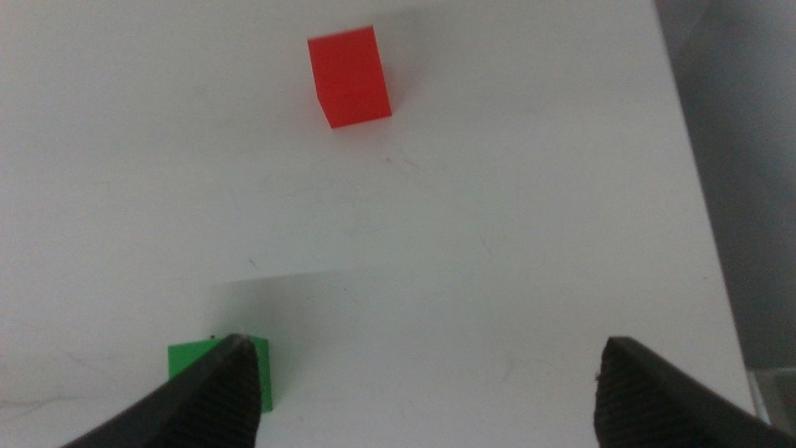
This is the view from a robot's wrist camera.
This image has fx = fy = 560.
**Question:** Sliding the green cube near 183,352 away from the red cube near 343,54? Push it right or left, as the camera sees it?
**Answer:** Left.

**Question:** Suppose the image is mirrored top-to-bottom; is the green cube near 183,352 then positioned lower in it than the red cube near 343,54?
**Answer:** No.

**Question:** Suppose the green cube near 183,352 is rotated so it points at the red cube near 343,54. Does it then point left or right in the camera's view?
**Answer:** Right.

